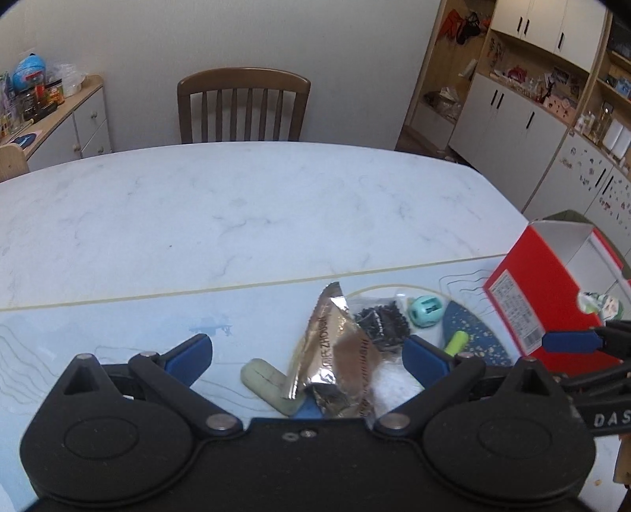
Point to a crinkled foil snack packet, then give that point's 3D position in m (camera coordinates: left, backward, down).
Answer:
[334, 354], at (-0.016, -0.183, 0.055)

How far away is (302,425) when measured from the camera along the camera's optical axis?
0.061 metres

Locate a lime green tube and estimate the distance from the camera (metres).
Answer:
(455,340), 0.246 metres

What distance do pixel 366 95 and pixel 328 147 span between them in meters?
0.804

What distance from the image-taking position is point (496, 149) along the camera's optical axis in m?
1.827

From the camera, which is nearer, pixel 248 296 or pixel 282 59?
pixel 248 296

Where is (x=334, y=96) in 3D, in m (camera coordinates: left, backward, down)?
(-0.099, -1.048, -0.700)

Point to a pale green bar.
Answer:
[267,384]

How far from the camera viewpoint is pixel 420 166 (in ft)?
1.687

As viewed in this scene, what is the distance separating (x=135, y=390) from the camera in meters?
0.075

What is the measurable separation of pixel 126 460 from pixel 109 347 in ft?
0.685

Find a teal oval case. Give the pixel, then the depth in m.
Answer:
[426, 311], 0.262 m

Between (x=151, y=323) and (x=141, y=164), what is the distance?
28.8 centimetres

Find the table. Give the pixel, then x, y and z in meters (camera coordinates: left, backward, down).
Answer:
[236,205], at (0.089, -0.344, -0.077)

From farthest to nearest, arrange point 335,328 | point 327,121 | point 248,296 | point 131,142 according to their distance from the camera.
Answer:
point 327,121, point 131,142, point 248,296, point 335,328

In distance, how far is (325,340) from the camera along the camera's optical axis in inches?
7.39

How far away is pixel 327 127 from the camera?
1.154 m

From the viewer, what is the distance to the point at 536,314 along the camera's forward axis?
24.2 cm

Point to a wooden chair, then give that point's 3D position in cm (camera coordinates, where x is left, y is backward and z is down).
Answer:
[244,79], at (21.5, -80.6, -62.2)

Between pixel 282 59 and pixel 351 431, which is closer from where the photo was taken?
pixel 351 431

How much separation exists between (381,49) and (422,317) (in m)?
1.150

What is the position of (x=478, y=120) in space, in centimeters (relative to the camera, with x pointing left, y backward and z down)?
(-139.6, -191.0, -122.4)

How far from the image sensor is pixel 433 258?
1.121 feet
